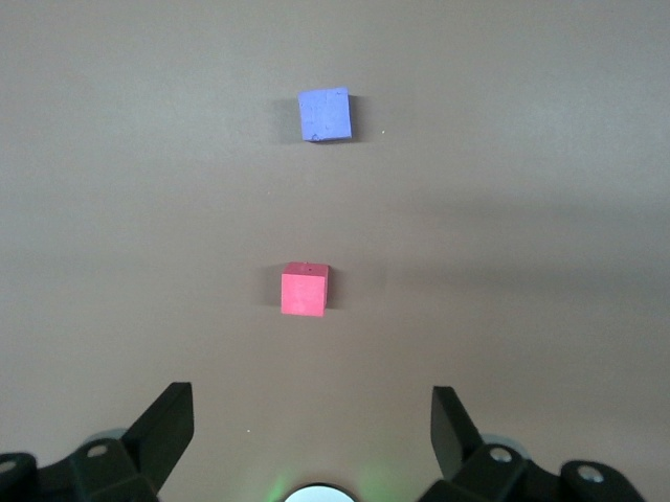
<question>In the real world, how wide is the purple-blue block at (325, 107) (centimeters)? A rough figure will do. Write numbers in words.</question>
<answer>Six centimetres</answer>
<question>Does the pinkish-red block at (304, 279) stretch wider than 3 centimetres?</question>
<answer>Yes</answer>
